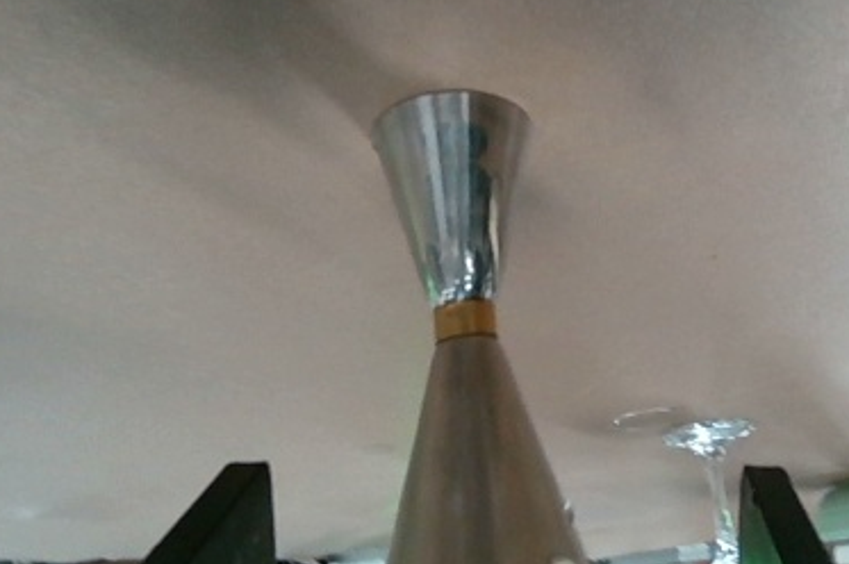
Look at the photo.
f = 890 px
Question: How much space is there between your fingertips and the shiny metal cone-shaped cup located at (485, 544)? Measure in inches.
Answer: roughly 0.4 inches

